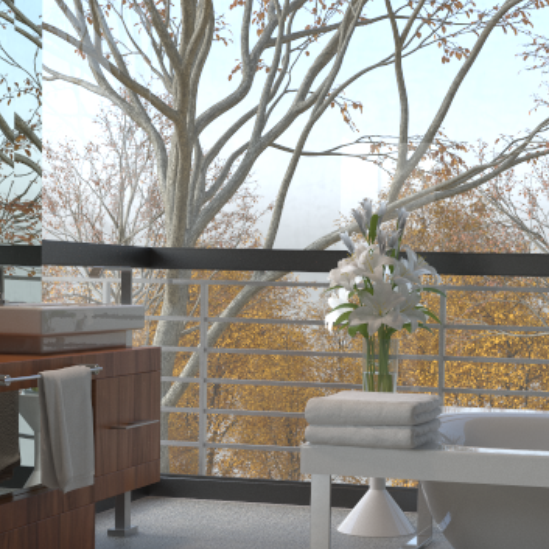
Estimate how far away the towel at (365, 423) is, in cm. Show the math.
Edges: (305, 417), (439, 422)
Actual span ≈ 38.0 cm
Apparent span = sqrt((439 - 305)^2 + (422 - 417)^2) = 134 px
Focal length ≈ 1380 px
Depth = focal length * actual span / apparent span = 1380 * 38.0 / 134 = 391.3 cm
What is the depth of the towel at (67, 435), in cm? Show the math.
Edges: (65, 367), (72, 490)
Actual span ≈ 36.4 cm
Apparent span = sqrt((72 - 65)^2 + (490 - 367)^2) = 123 px
Depth = focal length * actual span / apparent span = 1380 * 36.4 / 123 = 408.4 cm
